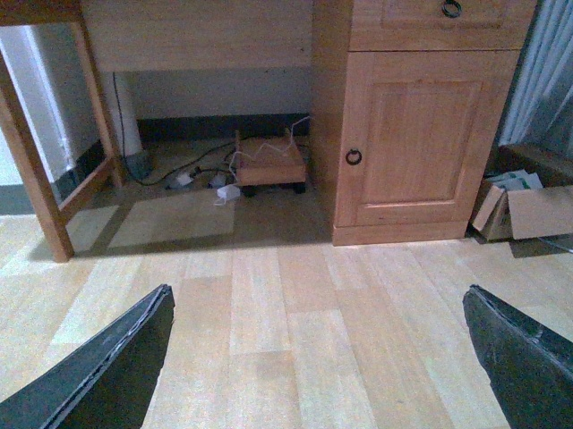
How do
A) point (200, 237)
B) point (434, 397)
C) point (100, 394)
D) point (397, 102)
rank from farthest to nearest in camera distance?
point (200, 237)
point (397, 102)
point (434, 397)
point (100, 394)

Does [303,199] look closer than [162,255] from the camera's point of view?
No

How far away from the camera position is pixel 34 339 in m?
0.76

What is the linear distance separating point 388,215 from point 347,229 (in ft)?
0.40

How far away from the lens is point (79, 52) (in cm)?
110.2

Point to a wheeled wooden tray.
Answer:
(269, 165)

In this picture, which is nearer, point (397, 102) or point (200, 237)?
point (397, 102)

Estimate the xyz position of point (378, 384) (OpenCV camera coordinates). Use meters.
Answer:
(0.174, 0.316, 0.672)

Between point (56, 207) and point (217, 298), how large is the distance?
0.49 m

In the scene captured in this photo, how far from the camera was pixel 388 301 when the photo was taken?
858 millimetres

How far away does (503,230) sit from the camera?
3.412 feet

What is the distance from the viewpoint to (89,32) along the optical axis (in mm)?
1084

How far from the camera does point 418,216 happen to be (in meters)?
1.03

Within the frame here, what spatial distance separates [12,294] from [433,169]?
1.14m

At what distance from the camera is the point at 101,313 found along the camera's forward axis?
0.83 metres

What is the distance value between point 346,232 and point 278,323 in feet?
1.17

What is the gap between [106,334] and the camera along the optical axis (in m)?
0.08

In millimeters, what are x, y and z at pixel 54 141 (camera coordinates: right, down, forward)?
(-740, -246, 1123)
